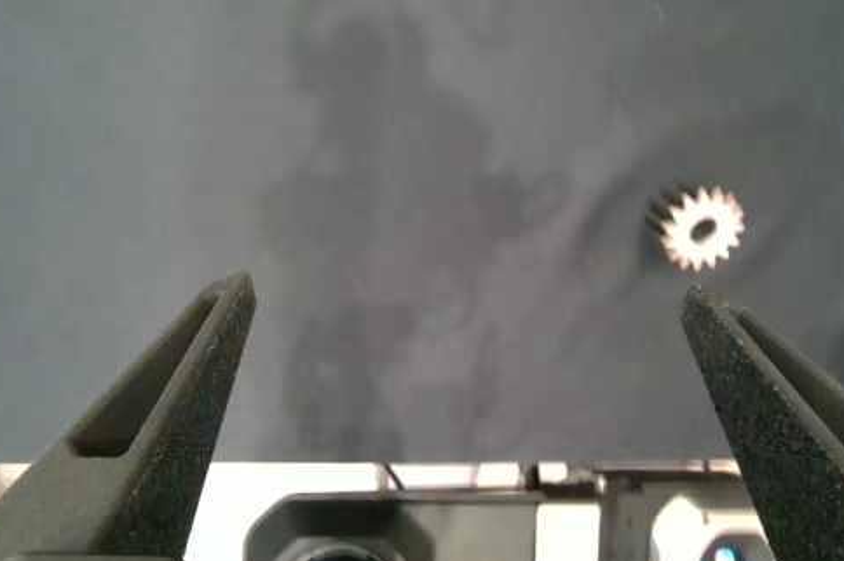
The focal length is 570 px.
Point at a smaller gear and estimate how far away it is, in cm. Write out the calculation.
Position in the image: (694, 223)
Edge pixels: (661, 245), (742, 211)
Apparent span = sqrt((742 - 661)^2 + (245 - 211)^2) = 88 px
Real span: about 4.3 cm
Distance = focal length * real span / apparent span = 570 * 4.3 / 88 = 27.9 cm
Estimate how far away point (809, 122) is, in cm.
29.2
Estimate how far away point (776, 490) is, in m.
0.09
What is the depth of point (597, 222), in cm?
30.8
